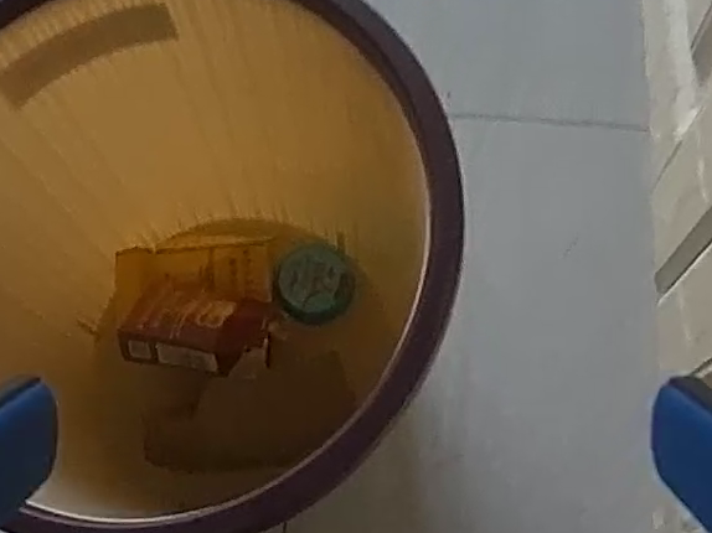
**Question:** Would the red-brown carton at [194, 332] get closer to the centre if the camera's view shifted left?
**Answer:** yes

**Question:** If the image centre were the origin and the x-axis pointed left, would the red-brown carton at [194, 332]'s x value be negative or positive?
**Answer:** positive

